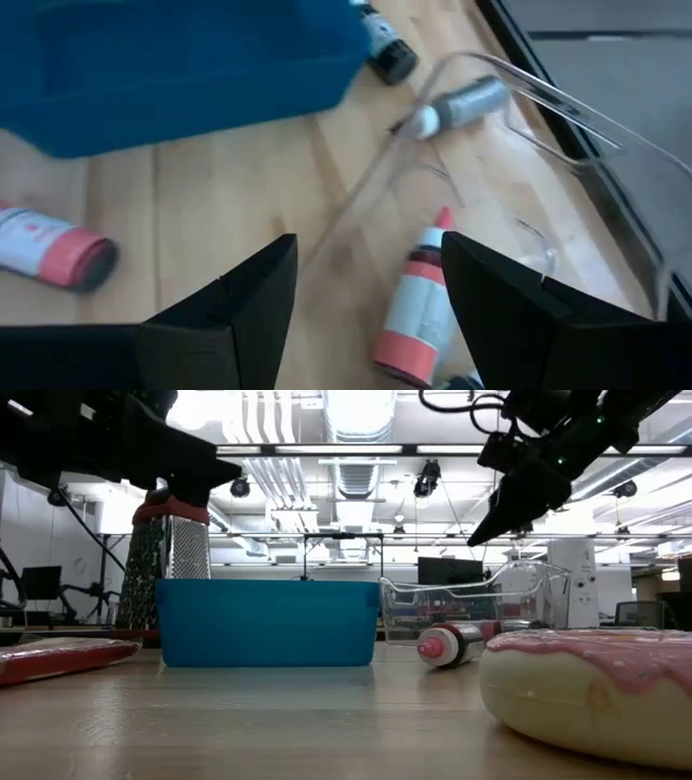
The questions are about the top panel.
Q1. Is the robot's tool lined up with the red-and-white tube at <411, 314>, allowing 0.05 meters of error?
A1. No.

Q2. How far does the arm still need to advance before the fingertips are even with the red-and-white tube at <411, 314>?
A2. Around 7.2 centimeters forward.

